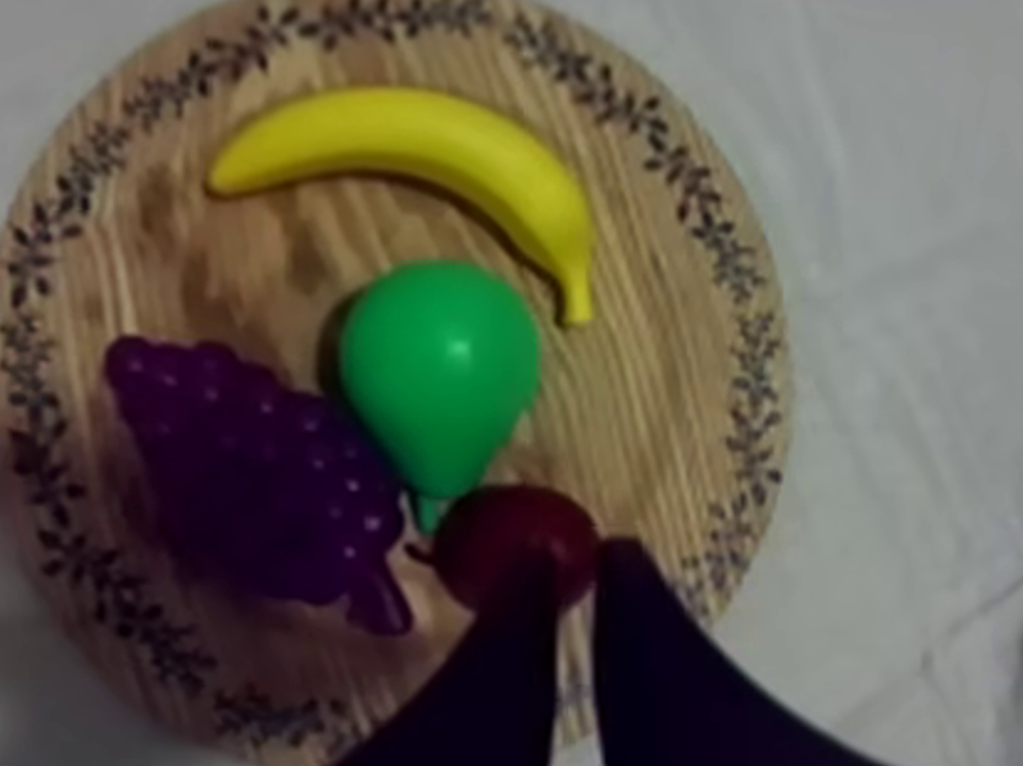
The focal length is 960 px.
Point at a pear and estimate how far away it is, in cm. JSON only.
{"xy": [438, 366], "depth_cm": 31.4}
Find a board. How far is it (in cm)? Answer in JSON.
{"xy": [688, 389], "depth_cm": 39.6}
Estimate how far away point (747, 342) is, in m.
0.403
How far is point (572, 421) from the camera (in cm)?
38.4
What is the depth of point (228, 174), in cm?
33.8
